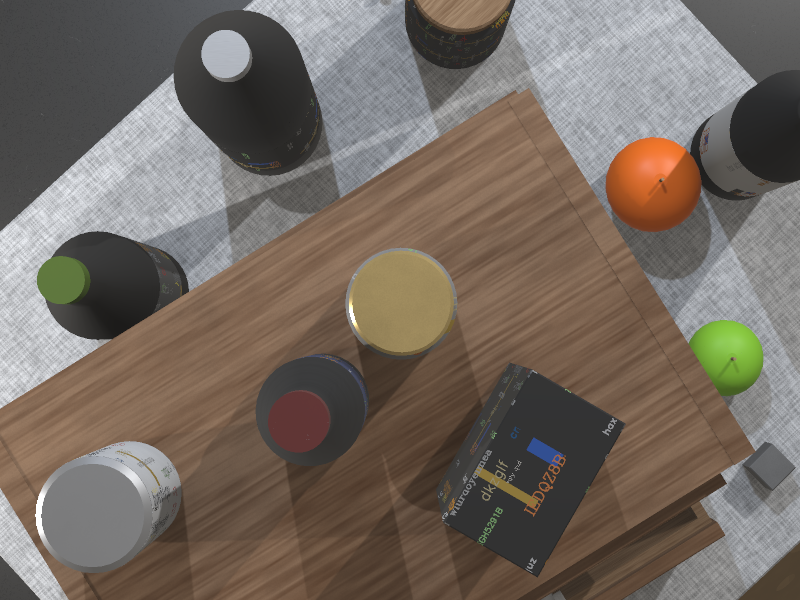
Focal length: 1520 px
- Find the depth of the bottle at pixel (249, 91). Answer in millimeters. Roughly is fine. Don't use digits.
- nine hundred seventy-four millimetres
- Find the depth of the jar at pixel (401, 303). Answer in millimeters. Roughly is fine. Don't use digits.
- eight hundred eighty-two millimetres
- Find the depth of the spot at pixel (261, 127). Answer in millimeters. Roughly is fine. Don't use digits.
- one thousand eight millimetres
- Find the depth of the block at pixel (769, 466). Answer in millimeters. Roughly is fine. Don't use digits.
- one thousand two hundred seventeen millimetres
